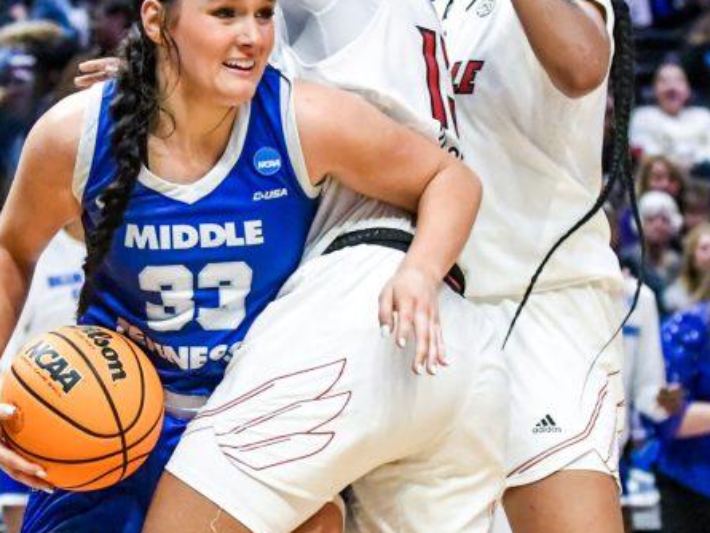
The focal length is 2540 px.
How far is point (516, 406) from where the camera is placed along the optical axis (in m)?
4.50

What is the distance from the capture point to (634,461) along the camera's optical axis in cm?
973

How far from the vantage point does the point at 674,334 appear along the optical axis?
945cm

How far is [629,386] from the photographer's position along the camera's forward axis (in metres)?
9.31

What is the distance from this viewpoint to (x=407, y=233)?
427cm

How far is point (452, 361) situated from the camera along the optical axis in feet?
13.7

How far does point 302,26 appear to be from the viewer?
14.6 ft

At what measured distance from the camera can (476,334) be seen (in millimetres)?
4298

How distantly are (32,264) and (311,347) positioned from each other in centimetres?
63

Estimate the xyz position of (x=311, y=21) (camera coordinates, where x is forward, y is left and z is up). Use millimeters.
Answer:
(4416, 75, 423)

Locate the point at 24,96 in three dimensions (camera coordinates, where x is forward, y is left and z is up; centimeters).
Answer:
(1191, 155, 80)

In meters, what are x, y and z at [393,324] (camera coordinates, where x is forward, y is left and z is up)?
(3.99, -0.06, -0.09)

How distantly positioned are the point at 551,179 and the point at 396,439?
774 millimetres

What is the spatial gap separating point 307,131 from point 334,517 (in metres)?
0.64

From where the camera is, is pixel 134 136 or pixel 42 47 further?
pixel 42 47

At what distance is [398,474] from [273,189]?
1.73 feet

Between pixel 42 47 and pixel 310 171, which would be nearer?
pixel 310 171

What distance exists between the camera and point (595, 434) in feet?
14.7

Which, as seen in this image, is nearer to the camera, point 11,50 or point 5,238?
point 5,238

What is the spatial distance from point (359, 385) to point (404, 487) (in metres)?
0.29

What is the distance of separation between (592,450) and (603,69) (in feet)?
2.20
